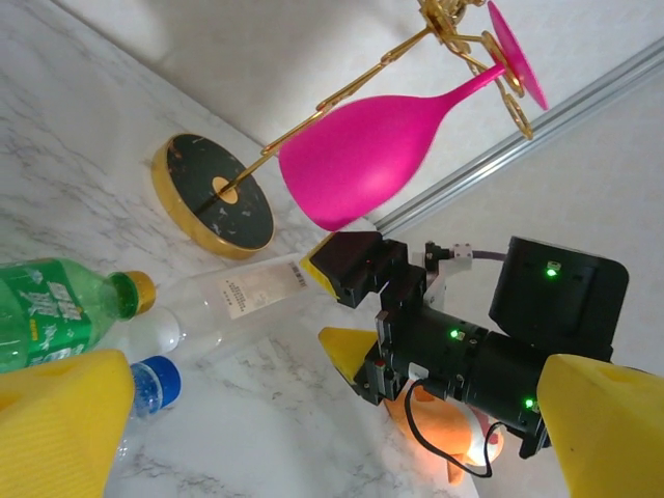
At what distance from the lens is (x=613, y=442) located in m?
0.072

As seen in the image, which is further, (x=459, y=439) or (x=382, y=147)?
(x=459, y=439)

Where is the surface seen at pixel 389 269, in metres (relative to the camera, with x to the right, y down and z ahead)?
(0.044, 0.016, 0.303)

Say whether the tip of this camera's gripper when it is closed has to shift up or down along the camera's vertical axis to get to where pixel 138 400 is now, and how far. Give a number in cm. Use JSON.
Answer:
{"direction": "down", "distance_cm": 6.0}

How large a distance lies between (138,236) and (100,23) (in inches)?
10.90

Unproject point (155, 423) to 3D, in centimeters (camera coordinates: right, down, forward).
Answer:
(-11.8, 11.9, 27.1)

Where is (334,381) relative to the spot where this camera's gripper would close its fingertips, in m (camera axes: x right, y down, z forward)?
(0.004, 0.124, 0.372)

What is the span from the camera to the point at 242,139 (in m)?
0.594

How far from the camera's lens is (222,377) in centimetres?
33.8

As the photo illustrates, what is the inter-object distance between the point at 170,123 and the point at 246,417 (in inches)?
13.18

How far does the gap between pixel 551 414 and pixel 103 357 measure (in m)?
0.100

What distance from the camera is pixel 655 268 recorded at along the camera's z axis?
613 mm

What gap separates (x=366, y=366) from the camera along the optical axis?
0.319 metres

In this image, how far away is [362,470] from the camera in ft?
1.387

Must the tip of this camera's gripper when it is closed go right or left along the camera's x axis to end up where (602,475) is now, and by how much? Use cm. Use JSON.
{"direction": "right", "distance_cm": 4.9}

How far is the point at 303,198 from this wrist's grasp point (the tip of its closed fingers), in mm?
201

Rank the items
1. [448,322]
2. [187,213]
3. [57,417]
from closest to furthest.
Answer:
1. [57,417]
2. [448,322]
3. [187,213]

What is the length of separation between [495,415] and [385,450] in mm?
249

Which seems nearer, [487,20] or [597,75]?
[487,20]

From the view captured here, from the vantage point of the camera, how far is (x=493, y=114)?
0.727 meters

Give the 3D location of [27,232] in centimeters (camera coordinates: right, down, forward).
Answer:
(-20.3, -1.0, 26.9)

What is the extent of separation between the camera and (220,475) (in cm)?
29.0

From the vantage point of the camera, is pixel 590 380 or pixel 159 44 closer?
pixel 590 380

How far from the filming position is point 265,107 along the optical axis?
0.595 m

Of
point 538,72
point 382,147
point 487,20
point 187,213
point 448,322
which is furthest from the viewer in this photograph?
point 538,72

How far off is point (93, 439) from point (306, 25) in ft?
1.744

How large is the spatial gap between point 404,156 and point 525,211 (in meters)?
0.589
